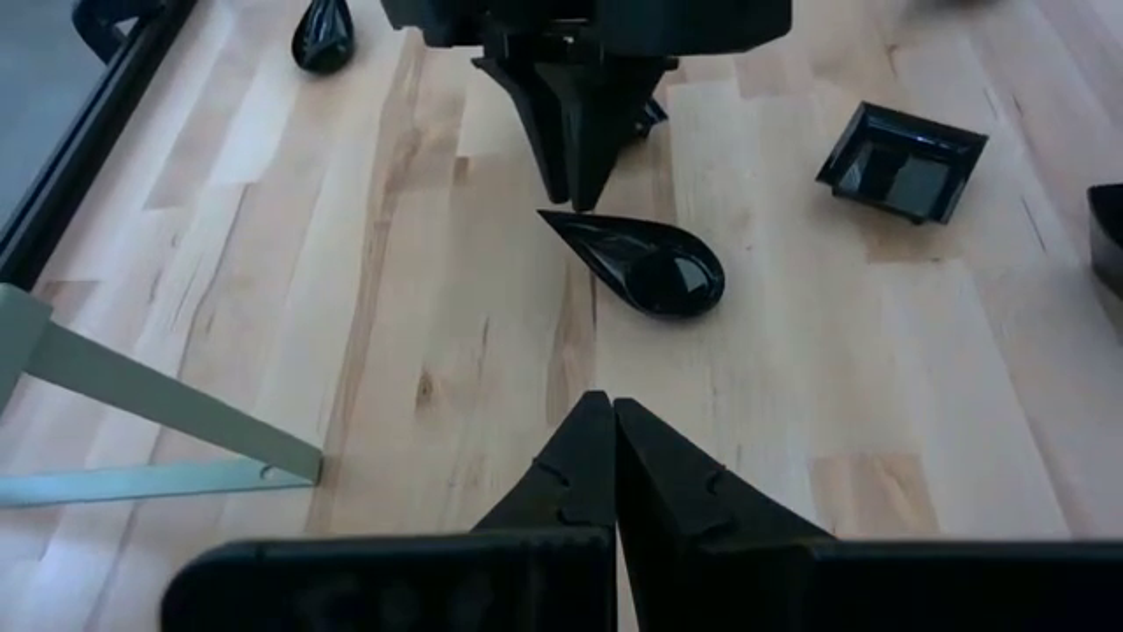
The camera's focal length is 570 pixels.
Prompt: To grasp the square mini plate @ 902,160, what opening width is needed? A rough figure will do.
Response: About 6 centimetres.

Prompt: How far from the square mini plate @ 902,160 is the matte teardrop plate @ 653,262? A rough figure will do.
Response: About 14 centimetres.

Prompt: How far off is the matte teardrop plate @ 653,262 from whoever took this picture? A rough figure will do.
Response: About 27 centimetres.

